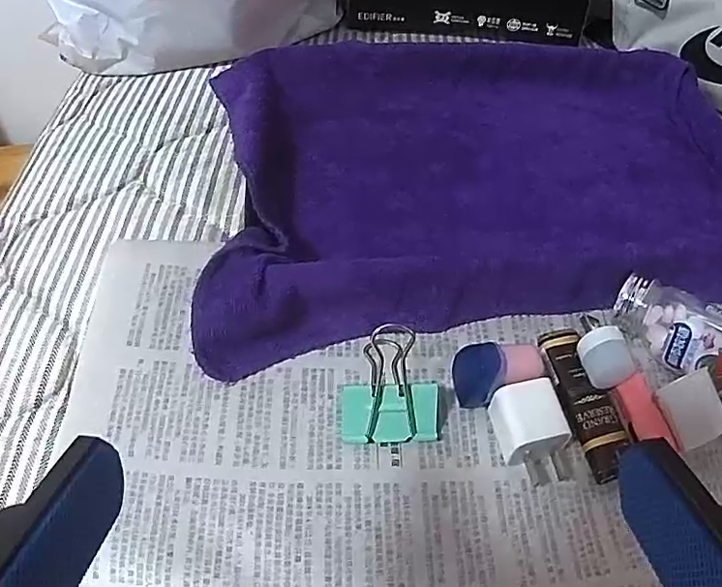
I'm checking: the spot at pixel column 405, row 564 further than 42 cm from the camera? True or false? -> False.
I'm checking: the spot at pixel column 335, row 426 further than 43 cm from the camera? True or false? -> False.
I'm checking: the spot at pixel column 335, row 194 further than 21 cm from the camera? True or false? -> True.
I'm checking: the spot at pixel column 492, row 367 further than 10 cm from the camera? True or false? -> True.
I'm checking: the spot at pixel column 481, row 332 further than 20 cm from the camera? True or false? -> True.
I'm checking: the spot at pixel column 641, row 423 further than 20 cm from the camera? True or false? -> True.
